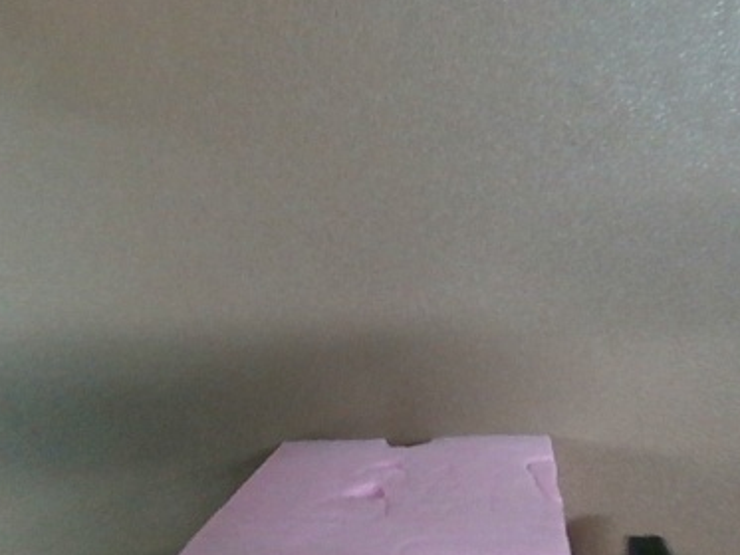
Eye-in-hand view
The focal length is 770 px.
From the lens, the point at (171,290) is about 7 inches away.
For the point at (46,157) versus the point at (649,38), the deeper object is the point at (46,157).
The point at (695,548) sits 6 inches from the camera.
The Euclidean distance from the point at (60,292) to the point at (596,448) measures 5 inches.
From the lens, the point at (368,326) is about 7 inches away.
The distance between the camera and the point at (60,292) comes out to 7 inches.
